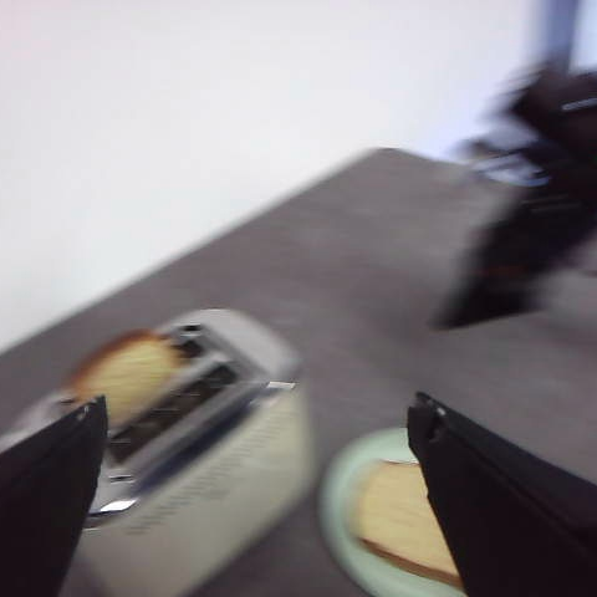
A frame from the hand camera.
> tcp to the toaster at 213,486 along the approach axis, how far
About 29.5 centimetres along the axis.
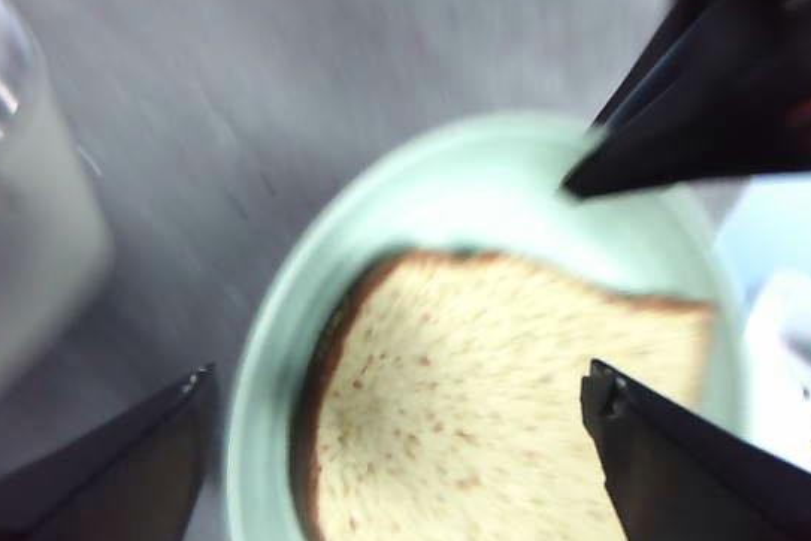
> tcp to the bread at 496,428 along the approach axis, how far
About 7.9 centimetres along the axis.
